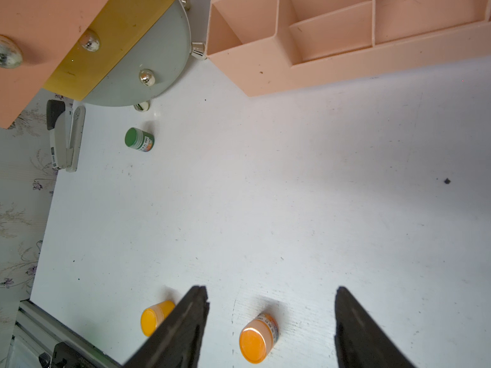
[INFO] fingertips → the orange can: 27cm
